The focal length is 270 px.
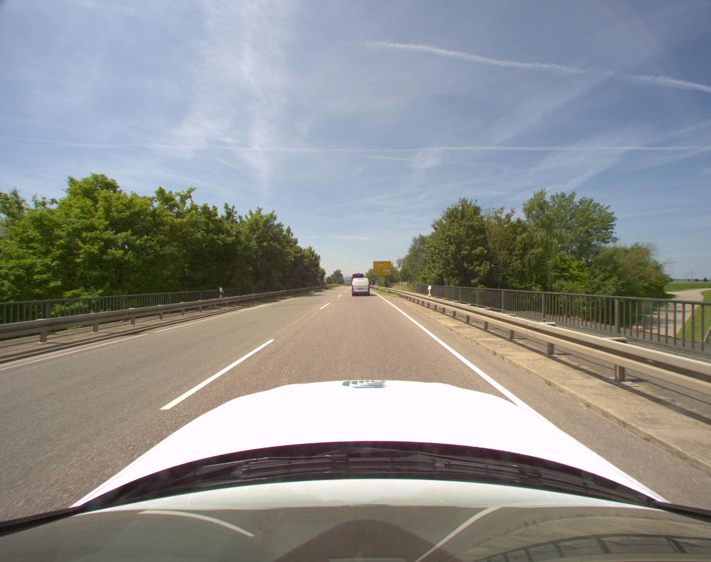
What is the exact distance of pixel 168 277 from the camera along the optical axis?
16985mm

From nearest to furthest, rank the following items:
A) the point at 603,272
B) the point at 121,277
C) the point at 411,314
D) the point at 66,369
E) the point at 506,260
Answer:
1. the point at 66,369
2. the point at 411,314
3. the point at 121,277
4. the point at 506,260
5. the point at 603,272

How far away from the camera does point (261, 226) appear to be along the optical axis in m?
30.0

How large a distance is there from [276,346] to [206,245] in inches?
646

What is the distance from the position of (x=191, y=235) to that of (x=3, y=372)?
47.1 feet

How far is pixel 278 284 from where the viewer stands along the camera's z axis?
34.6 meters

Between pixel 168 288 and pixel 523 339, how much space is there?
1914cm

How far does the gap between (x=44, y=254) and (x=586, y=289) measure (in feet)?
151

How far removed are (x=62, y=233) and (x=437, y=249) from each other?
2288 centimetres

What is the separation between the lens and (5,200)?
1396cm

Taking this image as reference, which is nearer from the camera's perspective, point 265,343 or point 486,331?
point 265,343

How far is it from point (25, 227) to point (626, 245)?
7287 cm

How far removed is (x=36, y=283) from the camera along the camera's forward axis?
10.8 m

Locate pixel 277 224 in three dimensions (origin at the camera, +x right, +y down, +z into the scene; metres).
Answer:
(-9.51, -6.26, 30.43)

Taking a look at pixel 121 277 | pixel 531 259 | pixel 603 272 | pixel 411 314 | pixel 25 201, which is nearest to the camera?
pixel 411 314

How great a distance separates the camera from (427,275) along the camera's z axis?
29.1 meters

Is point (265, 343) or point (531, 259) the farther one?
point (531, 259)

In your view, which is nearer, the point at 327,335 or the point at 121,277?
the point at 327,335

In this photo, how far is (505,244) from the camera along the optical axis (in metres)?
25.4

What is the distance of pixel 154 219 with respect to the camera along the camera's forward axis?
1484 cm

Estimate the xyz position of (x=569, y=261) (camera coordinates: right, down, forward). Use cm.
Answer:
(2708, -232, 3455)

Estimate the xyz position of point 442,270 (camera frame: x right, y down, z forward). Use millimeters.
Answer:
(7838, -817, 25598)

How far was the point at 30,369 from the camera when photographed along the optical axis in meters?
5.02
